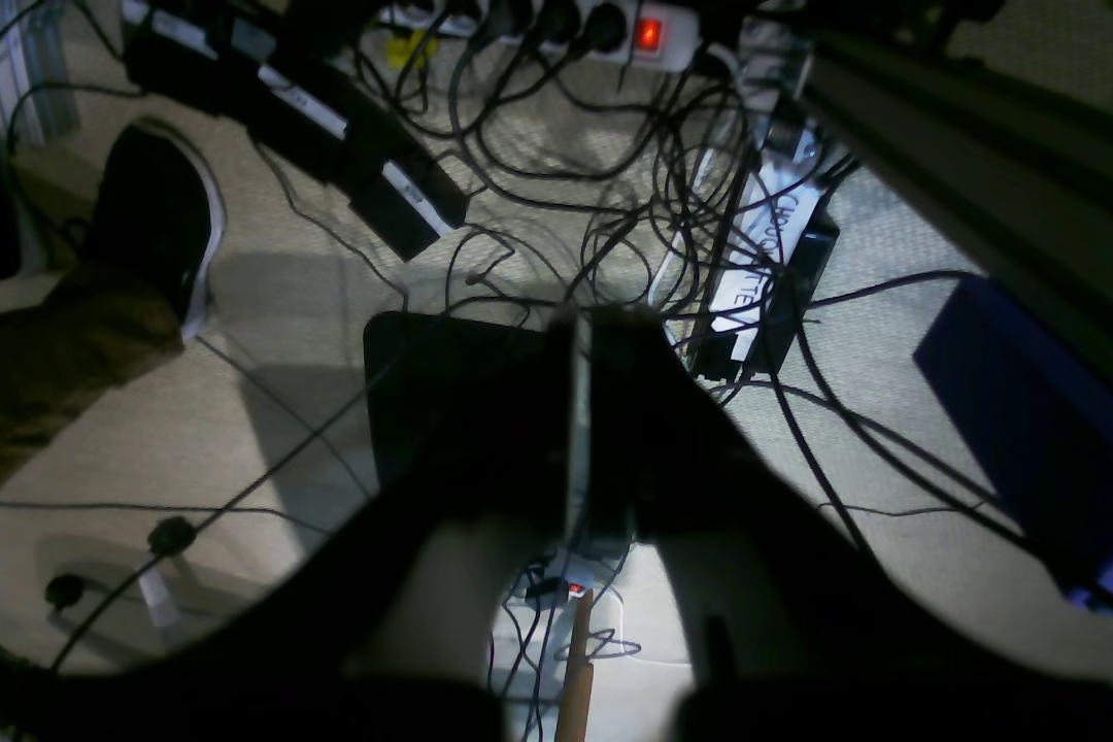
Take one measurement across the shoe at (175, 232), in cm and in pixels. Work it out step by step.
Physical span ≈ 14.2 cm
Edge pixels: (95, 208), (219, 245)
Apparent span = sqrt((219 - 95)^2 + (245 - 208)^2) = 129 px
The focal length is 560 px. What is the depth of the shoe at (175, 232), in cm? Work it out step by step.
Distance = focal length * physical span / apparent span = 560 * 14.2 / 129 = 61.6 cm
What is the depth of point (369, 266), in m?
0.659
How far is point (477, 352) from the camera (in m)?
0.681
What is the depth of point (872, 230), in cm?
62.6
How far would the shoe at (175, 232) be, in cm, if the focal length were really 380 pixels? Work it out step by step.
Distance = focal length * physical span / apparent span = 380 * 14.2 / 129 = 41.8 cm
